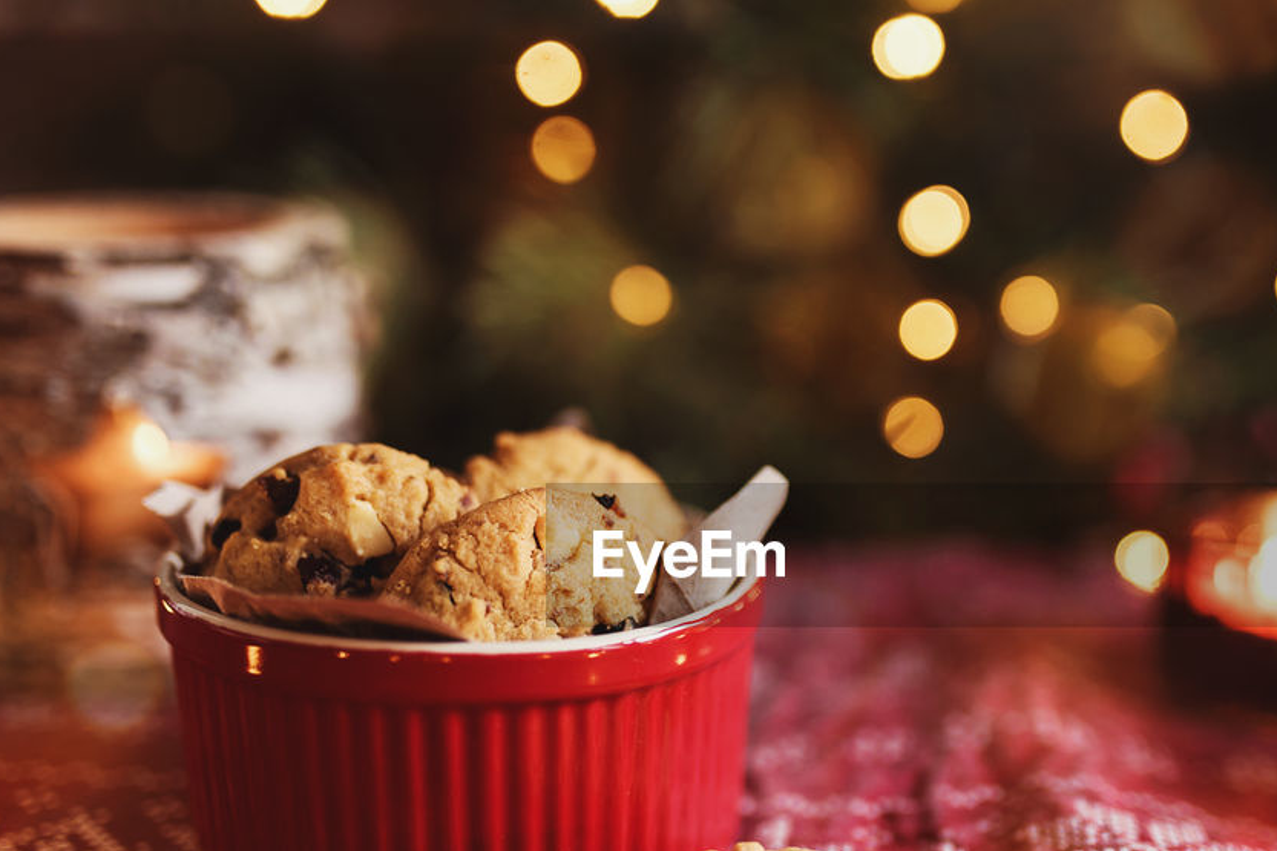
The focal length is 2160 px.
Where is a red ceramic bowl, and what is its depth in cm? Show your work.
Location: (459, 767)
Endpoints: (187, 773), (741, 761)
Span in the image = √((741 - 187)² + (773 - 761)²) = 554 px
Actual span ≈ 9.2 cm
Distance from the camera = focal length · actual span / span in the image = 2160 · 9.2 / 554 = 35.9 cm
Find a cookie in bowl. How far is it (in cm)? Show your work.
Location: (521, 569)
Endpoints: (385, 583), (630, 578)
Span in the image = √((630 - 385)² + (583 - 578)²) = 245 px
Actual span ≈ 4.0 cm
Distance from the camera = focal length · actual span / span in the image = 2160 · 4.0 / 245 = 35.3 cm
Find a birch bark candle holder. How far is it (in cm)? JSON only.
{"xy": [109, 402], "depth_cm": 44.4}
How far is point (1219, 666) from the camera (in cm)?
47.9
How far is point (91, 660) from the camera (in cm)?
46.6
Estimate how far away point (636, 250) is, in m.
0.561
